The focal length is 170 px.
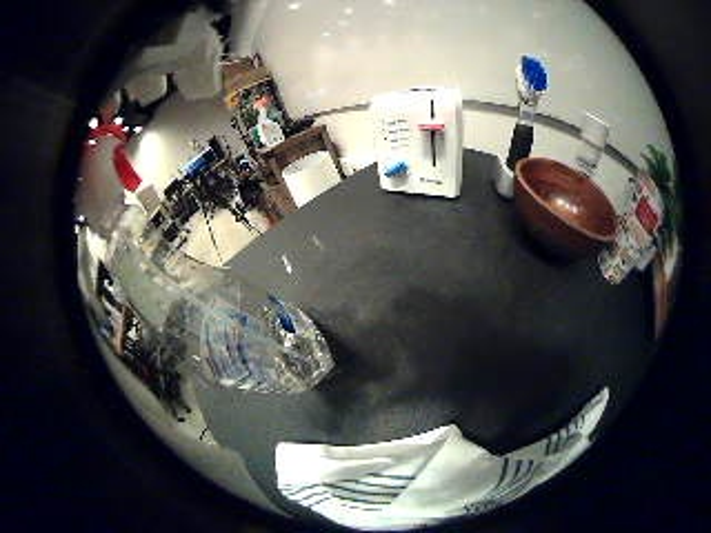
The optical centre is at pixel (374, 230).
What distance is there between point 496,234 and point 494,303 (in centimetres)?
11.1

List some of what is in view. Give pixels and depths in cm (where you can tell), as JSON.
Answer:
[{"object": "brown bowl", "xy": [565, 205]}, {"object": "white appliance", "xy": [421, 141], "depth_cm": 24.2}, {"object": "blue-topped brush", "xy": [525, 123]}, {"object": "white cloth", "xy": [445, 483]}, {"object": "glass", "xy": [594, 138]}, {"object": "dark table", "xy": [445, 298], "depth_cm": 17.3}]

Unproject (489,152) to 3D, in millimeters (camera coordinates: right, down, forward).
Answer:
(349, -229, 434)

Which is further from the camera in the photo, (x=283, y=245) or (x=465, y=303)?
(x=283, y=245)

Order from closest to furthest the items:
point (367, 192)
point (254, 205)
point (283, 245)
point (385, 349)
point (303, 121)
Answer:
1. point (385, 349)
2. point (283, 245)
3. point (367, 192)
4. point (303, 121)
5. point (254, 205)

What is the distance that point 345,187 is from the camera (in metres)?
0.395

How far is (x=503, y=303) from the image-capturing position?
0.151m

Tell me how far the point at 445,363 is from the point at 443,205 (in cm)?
24.1

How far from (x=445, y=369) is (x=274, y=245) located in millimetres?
332

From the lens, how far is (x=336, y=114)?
0.871m

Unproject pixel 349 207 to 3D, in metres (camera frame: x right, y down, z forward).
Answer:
(-0.058, -0.035, 0.330)

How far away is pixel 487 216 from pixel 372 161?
0.780 meters

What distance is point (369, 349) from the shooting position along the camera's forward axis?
5.80 inches

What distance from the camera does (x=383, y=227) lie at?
0.899 ft

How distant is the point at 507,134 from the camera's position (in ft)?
1.179

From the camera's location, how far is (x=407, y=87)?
0.493 metres

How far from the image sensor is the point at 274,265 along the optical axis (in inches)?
9.97

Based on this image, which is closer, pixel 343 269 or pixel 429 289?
pixel 429 289
